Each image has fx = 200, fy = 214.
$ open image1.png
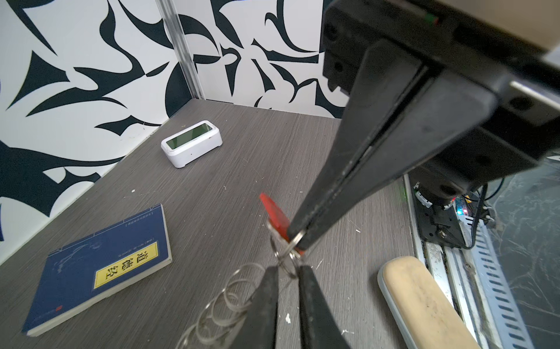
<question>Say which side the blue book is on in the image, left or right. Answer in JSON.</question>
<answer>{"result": "left"}</answer>
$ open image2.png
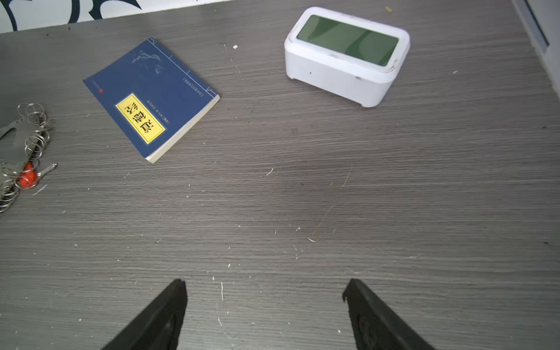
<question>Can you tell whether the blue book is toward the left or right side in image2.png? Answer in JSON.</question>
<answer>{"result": "left"}</answer>
